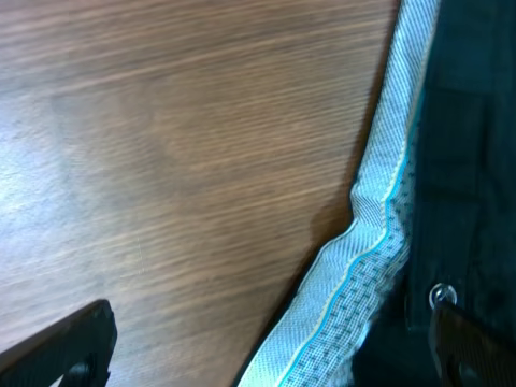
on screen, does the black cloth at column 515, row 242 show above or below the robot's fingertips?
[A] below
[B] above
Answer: B
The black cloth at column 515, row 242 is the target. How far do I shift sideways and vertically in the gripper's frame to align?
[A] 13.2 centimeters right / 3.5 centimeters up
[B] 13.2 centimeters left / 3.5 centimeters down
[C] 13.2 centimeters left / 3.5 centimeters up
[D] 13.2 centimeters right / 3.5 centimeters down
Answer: D
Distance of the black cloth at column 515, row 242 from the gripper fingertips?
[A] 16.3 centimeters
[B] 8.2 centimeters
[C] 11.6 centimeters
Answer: A
